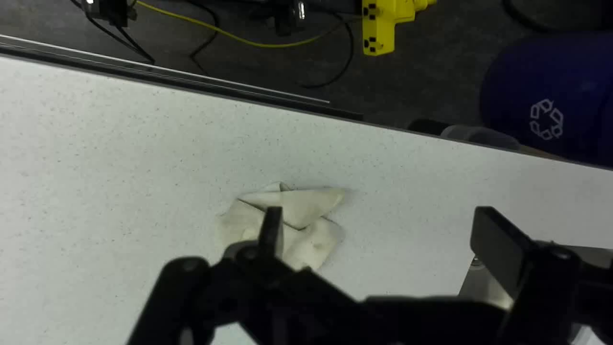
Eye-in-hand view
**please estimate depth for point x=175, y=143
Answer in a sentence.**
The depth is 41.3 cm.

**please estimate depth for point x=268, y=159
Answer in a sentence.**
The depth is 44.8 cm.

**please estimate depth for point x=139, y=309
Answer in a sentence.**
The depth is 47.6 cm.

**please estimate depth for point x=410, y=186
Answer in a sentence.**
The depth is 51.5 cm.

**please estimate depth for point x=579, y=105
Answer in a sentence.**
The depth is 108.2 cm.

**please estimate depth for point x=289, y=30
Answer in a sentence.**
The depth is 118.4 cm.

